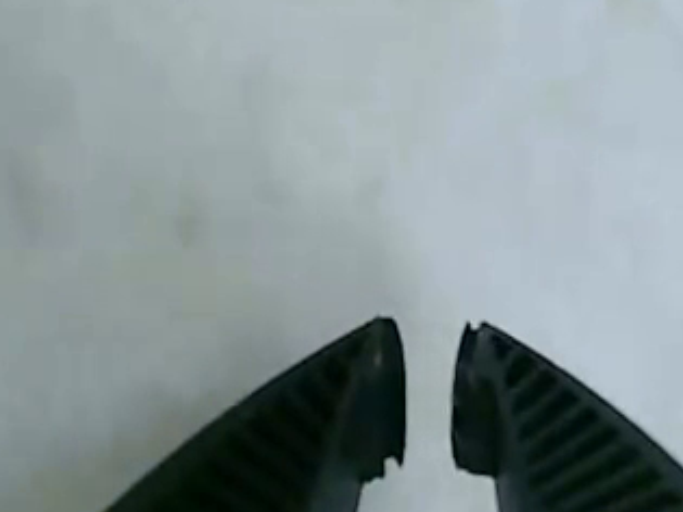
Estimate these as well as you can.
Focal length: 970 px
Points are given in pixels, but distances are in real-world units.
As the crow flies, the spot at column 126, row 55 to the spot at column 276, row 181 is 1 inch.
The distance between the camera and the spot at column 334, row 469 comes out to 4 inches.
A straight line from the spot at column 3, row 244 to the spot at column 248, row 46 would be 2 inches long.
